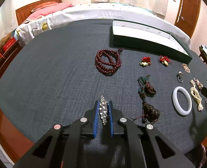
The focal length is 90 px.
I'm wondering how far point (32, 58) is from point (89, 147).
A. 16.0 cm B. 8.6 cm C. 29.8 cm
C
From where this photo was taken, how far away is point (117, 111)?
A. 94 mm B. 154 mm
A
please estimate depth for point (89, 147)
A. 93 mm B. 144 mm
A
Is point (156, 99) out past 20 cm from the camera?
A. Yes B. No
B
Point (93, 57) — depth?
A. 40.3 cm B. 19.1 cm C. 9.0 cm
B
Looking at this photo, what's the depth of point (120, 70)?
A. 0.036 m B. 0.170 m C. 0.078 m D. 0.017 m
B
